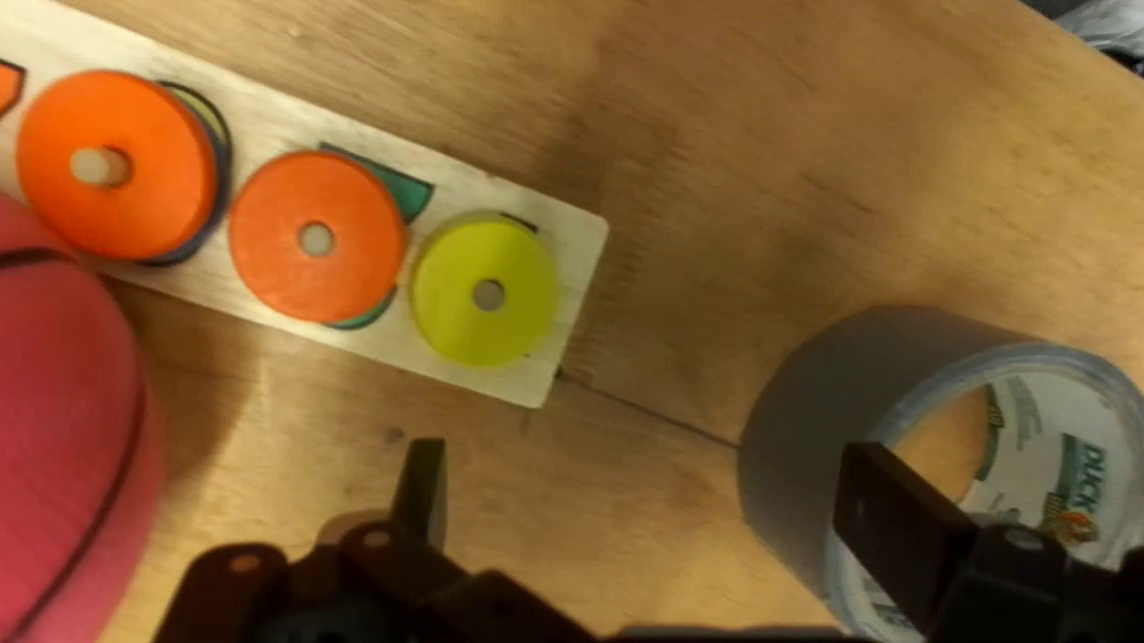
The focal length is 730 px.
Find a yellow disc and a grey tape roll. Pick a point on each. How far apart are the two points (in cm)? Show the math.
Yellow disc: pixel (483, 286), depth ~ 17.5 cm
Grey tape roll: pixel (897, 359), depth ~ 18.7 cm
Difference in the image plane ~ 10.6 cm
Depth difference = 18.7 - 17.5 = 1.2 cm
Straight-line distance = sqrt(difference in the image plane**2 + depth difference**2) = sqrt(10.6**2 + 1.2**2) = 10.7 cm
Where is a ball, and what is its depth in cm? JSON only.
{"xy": [10, 442], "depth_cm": 10.6}
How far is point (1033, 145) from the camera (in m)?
0.212
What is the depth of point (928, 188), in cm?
21.1
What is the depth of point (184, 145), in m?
0.149
